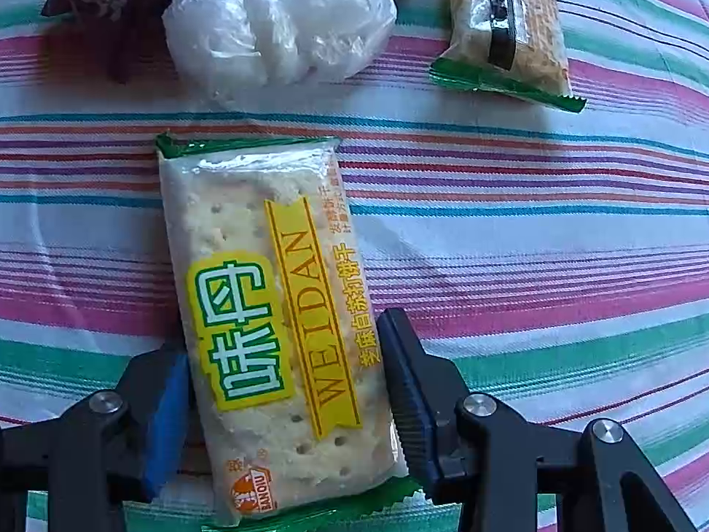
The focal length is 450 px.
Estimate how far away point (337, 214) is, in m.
0.112
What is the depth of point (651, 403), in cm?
11.4
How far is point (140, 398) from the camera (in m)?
0.081
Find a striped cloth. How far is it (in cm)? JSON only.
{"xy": [651, 260], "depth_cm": 13.4}
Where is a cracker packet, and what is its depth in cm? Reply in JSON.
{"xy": [275, 300], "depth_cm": 10.4}
